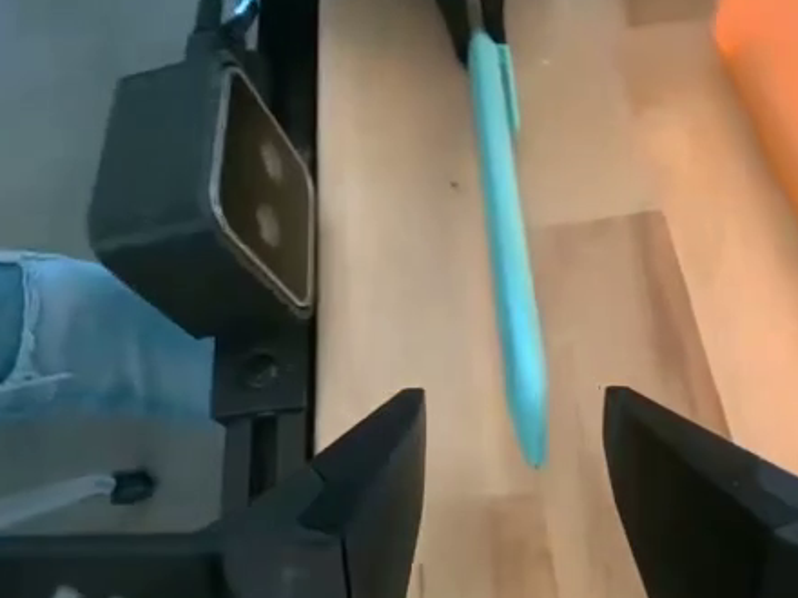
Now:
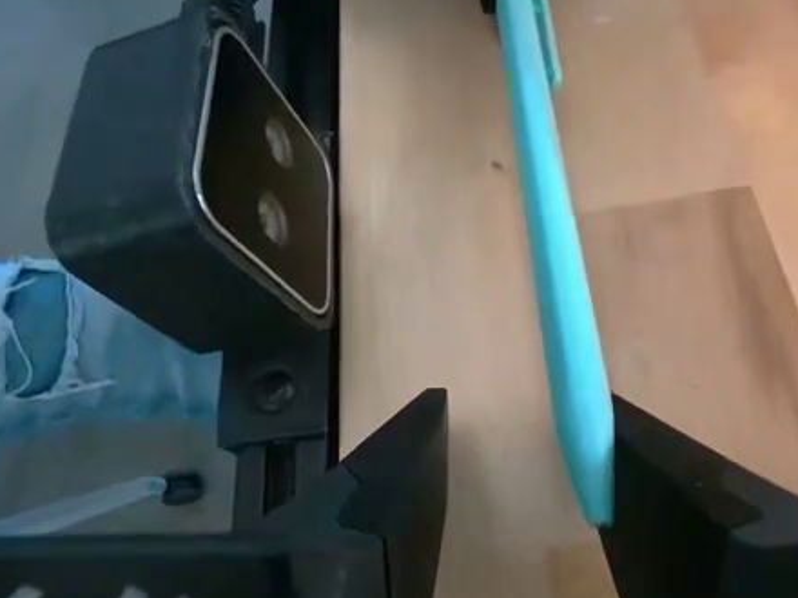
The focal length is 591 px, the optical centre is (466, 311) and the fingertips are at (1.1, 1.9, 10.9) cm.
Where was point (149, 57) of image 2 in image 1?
[170, 92]
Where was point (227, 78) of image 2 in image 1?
[235, 111]
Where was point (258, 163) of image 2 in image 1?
[256, 179]
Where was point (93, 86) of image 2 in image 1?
[122, 114]
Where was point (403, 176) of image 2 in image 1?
[374, 191]
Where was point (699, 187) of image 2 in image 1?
[621, 210]
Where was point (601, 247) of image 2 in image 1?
[541, 258]
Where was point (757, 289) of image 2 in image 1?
[663, 296]
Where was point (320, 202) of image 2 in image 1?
[303, 209]
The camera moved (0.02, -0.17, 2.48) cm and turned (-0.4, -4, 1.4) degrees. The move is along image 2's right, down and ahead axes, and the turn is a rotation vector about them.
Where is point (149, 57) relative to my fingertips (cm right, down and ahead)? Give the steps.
In image 1: (170, 92)
Lens distortion: small
With the camera's turn undone = (170, 92) rotated by (0.4, 4, -1.4) degrees = (214, 101)
Shift in x = 214 - 149 = 65 px
Pixels from centre = 214 - 466 = -252 px
Depth = (focal length × move right - pixels from centre × move ahead) / shift = (591 × 0.02 - (-252) × 2.48) / 65 = (11.82 - (-624.96)) / 65 = 636.78 / 65 = 9.8 cm
Right of the camera = (x - centre x) × depth / focal length = (149 - 466) × 9.8 / 591 = -5.3 cm
Down from the camera = (y - centre y) × depth / focal length = (57 - 311) × 9.8 / 591 = -4.2 cm
Offset = (right, down, depth) - fingertips = (-5.3, -4.2, 9.8) - (1.1, 1.9, 10.9) = (-6.4, -6.1, -1.1) cm
If I closed now, would that point be between the fingertips? no
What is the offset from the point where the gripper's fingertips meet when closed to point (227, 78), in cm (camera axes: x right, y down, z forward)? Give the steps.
In image 1: (235, 111)
Lens distortion: small
With the camera's turn undone = (235, 111) rotated by (0.4, 4, -1.4) degrees = (276, 116)
Shift in x = 276 - 227 = 49 px
Pixels from centre = 276 - 466 = -190 px
Depth = (focal length × move right - pixels from centre × move ahead) / shift = (591 × 0.02 - (-190) × 2.48) / 49 = (11.82 - (-471.2)) / 49 = 483.02 / 49 = 9.9 cm
Right of the camera = (x - centre x) × depth / focal length = (227 - 466) × 9.9 / 591 = -4.0 cm
Down from the camera = (y - centre y) × depth / focal length = (78 - 311) × 9.9 / 591 = -3.9 cm
Offset = (right, down, depth) - fingertips = (-4.0, -3.9, 9.9) - (1.1, 1.9, 10.9) = (-5.1, -5.8, -1.0) cm
If I closed now, would that point be between the fingertips? no
